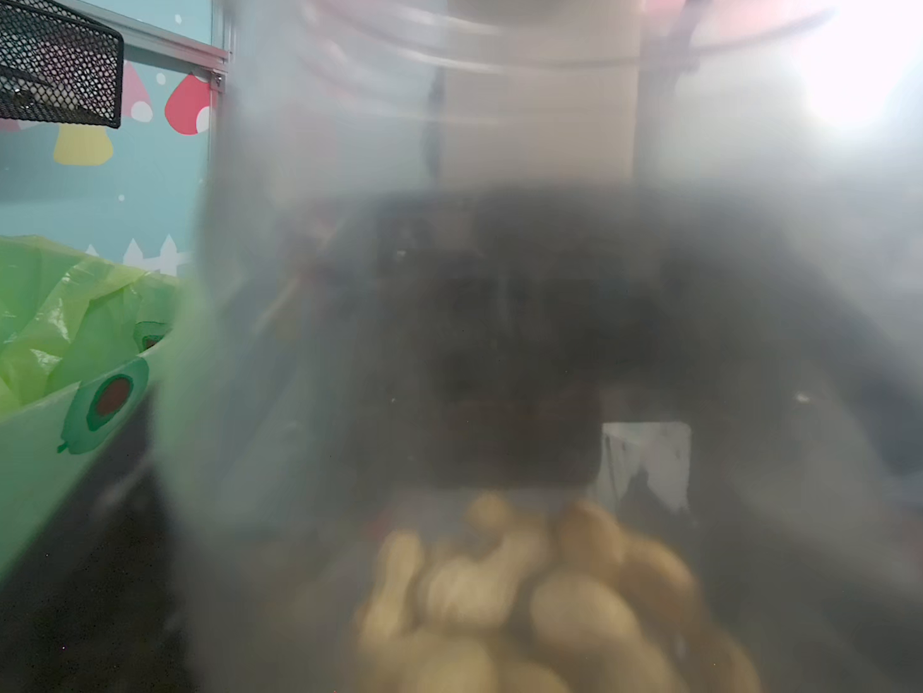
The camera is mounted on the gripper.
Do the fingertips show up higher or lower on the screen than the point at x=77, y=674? The fingertips are higher in the frame.
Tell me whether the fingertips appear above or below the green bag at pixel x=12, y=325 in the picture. In the picture, the fingertips are below the green bag at pixel x=12, y=325.
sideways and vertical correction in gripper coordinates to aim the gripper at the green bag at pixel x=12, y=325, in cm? It's 31.3 centimetres left and 5.2 centimetres down in the gripper's frame.
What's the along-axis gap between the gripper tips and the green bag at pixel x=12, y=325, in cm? 18.2 centimetres along the approach axis.
